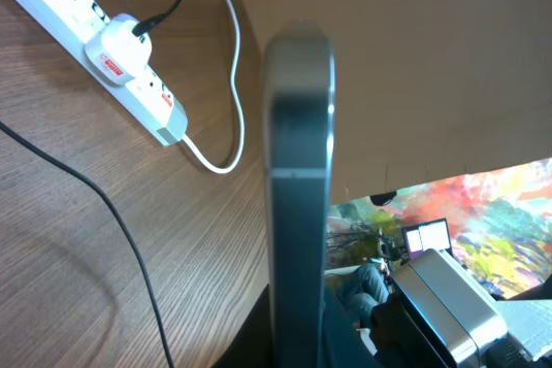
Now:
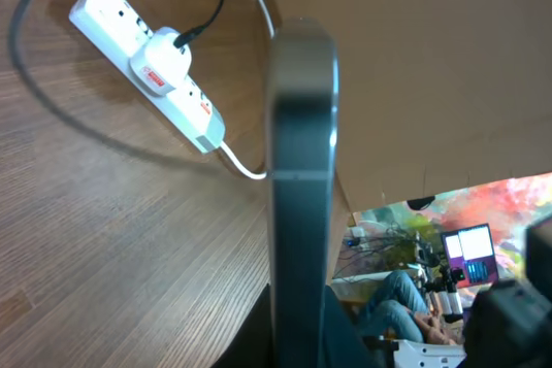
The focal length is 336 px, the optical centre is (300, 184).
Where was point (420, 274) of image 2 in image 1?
[383, 268]
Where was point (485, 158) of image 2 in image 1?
[442, 155]
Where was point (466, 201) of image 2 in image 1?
[426, 197]
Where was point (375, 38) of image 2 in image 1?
[339, 36]
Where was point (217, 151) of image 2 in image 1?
[179, 144]
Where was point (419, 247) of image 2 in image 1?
[382, 242]
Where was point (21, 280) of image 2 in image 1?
out of view
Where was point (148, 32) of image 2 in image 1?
[104, 18]
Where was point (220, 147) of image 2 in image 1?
[182, 141]
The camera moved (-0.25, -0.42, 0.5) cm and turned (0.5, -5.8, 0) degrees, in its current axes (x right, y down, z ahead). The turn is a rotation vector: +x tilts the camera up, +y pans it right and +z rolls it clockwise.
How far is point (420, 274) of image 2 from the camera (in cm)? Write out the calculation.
Same point in image 1: (383, 268)
Lens distortion: small
With the camera's turn undone = (383, 268) rotated by (-0.5, 5.8, 0) degrees = (420, 274)
Shift in x = 420 - 420 = 0 px, too small to triangulate
Estimated depth ~ 209.4 cm
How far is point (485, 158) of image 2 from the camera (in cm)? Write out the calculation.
Same point in image 1: (442, 155)
Lens distortion: small
With the camera's turn undone = (442, 155) rotated by (-0.5, 5.8, 0) degrees = (484, 157)
Shift in x = 484 - 485 = -1 px, too small to triangulate
Estimated depth ~ 83.6 cm
